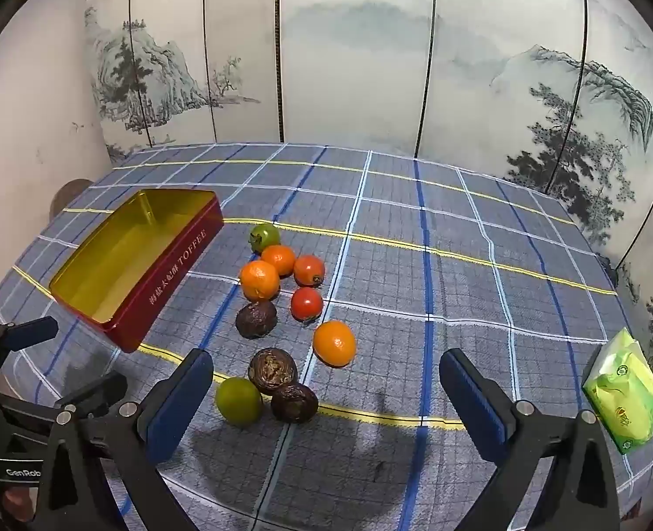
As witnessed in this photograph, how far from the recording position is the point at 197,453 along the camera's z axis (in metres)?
0.158

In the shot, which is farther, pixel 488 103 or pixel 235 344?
pixel 488 103

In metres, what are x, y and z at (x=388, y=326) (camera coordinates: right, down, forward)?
(0.060, 0.059, 0.254)

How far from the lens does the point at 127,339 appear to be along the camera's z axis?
0.681 feet

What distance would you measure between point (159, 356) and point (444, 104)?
3.111 feet

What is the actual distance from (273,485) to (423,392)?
14.4cm

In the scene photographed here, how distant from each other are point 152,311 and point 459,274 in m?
0.357

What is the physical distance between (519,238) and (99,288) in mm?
651

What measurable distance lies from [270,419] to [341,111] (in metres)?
0.912

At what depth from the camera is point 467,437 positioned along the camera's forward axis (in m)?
0.168

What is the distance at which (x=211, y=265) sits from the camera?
0.310 meters

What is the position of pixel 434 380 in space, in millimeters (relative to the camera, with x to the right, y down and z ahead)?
(96, 101, 208)

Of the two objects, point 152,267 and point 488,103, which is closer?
point 152,267

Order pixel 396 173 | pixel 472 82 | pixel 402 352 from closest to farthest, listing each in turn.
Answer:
1. pixel 402 352
2. pixel 396 173
3. pixel 472 82

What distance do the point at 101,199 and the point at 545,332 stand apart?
0.868m

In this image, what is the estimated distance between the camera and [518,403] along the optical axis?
0.198 ft

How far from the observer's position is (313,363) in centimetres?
22.5

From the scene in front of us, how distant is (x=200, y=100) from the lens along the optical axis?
103.5 cm

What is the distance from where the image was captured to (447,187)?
1.560ft

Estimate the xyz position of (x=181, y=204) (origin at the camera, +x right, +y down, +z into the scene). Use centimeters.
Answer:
(-21.5, -9.2, 35.2)

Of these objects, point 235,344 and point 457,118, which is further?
point 457,118

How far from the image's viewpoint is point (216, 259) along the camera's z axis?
317mm

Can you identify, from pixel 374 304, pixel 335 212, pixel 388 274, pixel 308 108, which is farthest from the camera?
pixel 308 108
